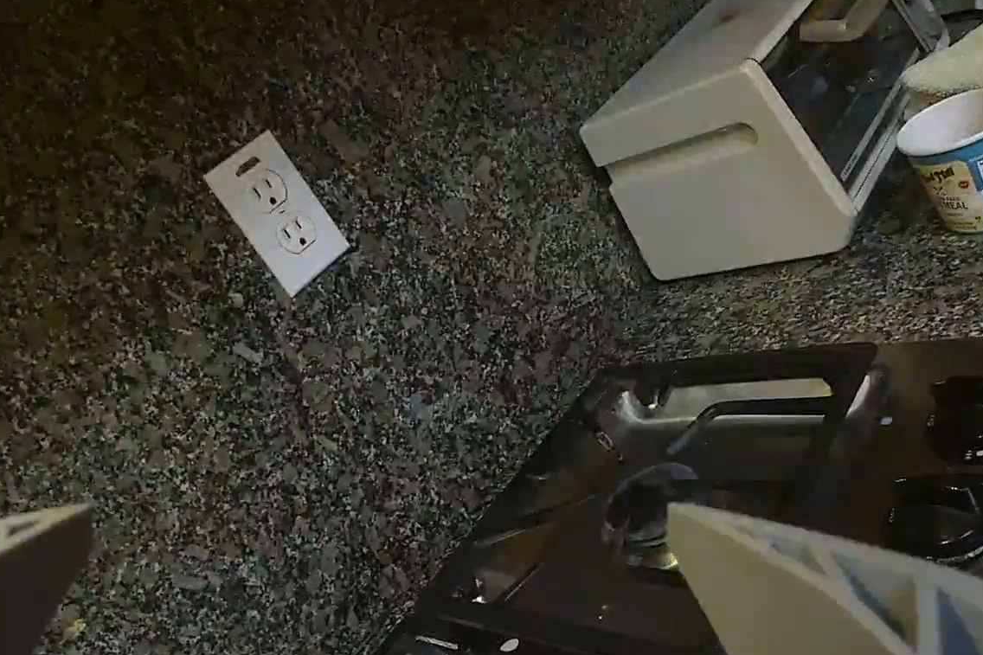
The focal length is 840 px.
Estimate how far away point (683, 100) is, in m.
0.713
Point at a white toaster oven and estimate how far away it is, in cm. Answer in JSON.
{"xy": [743, 147], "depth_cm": 69.4}
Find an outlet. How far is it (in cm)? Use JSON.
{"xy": [259, 183], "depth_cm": 64.0}
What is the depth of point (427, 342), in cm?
70.5
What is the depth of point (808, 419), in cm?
53.4
